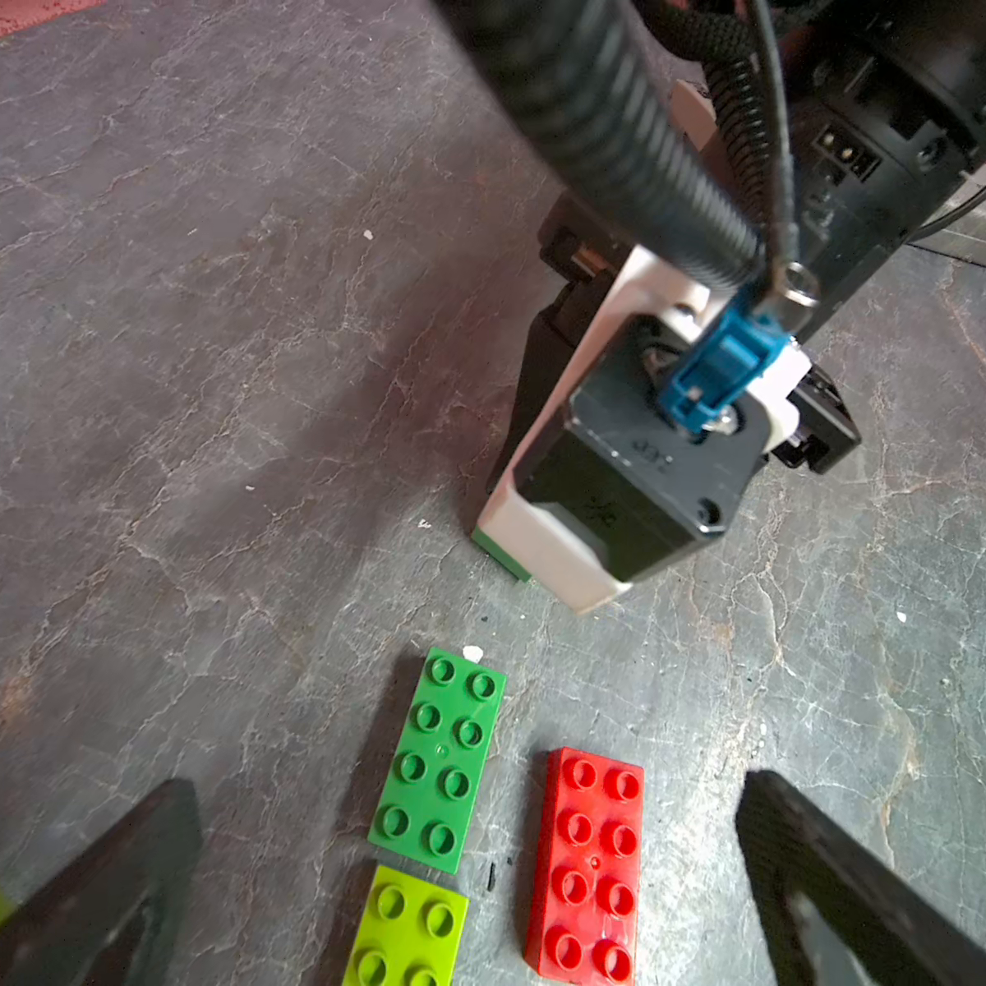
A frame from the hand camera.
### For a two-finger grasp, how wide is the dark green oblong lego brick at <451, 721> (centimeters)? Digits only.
3.1

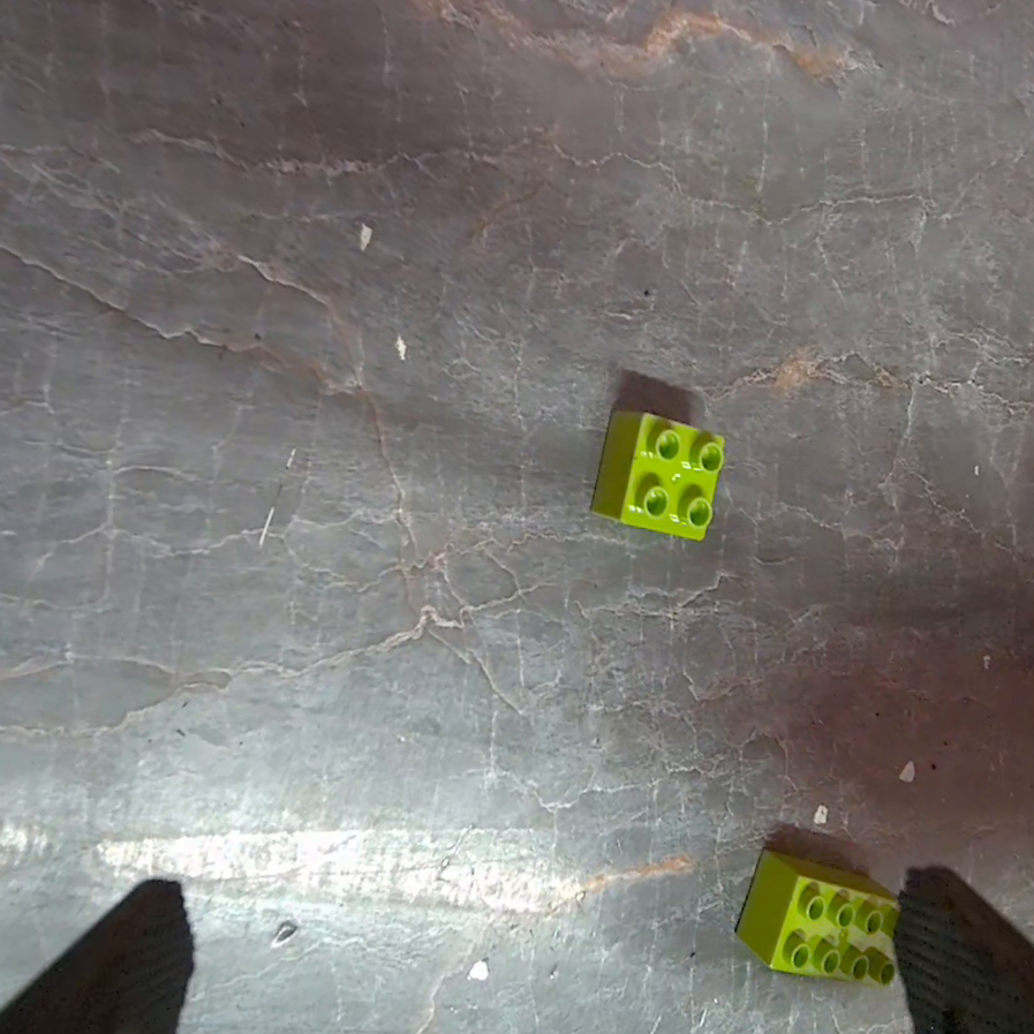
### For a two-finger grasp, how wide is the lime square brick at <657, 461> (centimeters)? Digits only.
3.6

